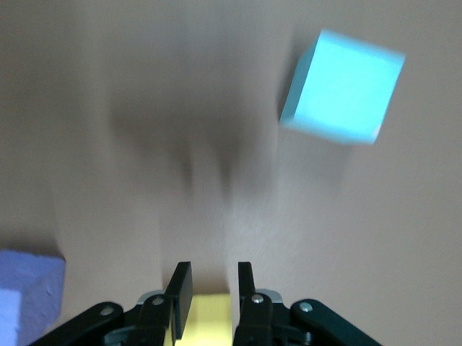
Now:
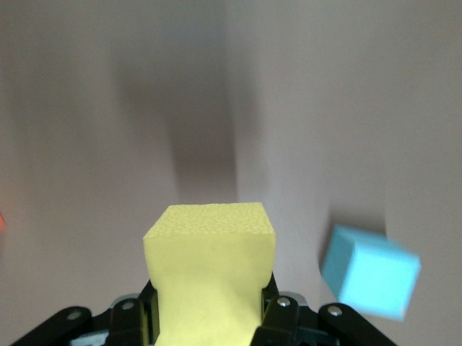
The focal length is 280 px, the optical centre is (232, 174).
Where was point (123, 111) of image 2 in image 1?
out of view
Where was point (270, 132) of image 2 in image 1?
out of view
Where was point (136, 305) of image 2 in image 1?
on the gripper
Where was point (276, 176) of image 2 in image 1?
out of view
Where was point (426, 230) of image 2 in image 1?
[413, 66]
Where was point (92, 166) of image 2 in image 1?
out of view
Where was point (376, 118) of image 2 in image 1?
out of view
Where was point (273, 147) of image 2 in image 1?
out of view
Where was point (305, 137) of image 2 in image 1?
out of view
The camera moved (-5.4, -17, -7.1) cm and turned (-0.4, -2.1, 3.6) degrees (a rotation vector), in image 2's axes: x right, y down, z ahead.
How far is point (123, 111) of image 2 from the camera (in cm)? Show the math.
Same point in image 1: out of view, so can't triangulate
Depth by eye ≈ 29.6 cm
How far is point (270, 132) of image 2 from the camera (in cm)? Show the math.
Same point in image 1: out of view, so can't triangulate
Depth by eye ≈ 29.8 cm
